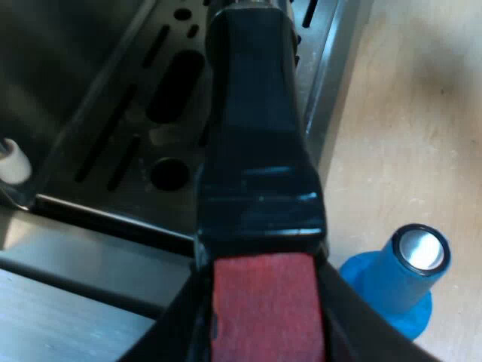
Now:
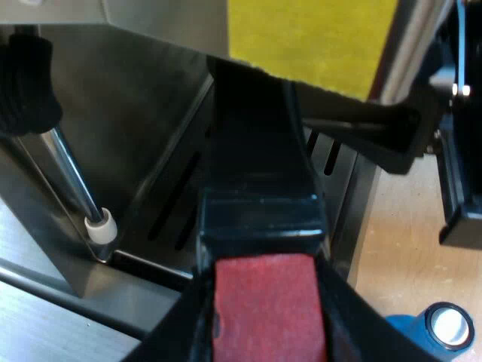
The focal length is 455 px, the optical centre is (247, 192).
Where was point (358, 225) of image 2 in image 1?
[319, 152]
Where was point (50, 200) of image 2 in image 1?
out of view
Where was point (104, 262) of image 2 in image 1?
[26, 208]
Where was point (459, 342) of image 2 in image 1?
[434, 265]
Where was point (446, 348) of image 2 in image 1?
[420, 274]
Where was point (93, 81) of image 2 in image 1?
out of view
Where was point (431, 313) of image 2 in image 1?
[400, 236]
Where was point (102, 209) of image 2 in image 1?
[6, 140]
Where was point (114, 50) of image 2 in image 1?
out of view
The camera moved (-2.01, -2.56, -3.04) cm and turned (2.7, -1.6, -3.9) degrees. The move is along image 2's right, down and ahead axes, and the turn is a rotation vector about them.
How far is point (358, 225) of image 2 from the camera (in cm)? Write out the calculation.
Same point in image 1: (319, 152)
Lens distortion: small
Without the rotation = (319, 152) rotated by (-2.7, 1.6, 3.9) degrees = (334, 179)
Disparity in y = 179 − 225 = -46 px
Pixels from centre = 179 − 192 = -13 px
Depth = (focal length × move down − pixels from centre × move ahead) ÷ disparity = (455 × (-2.56) − (-13) × (-3.04)) ÷ (-46) = (-1164.8 − 39.52) ÷ (-46) = -1204.32 ÷ (-46) = 26.2 cm
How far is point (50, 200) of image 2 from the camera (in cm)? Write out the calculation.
Same point in image 1: out of view, so can't triangulate
Depth ≈ 18.9 cm
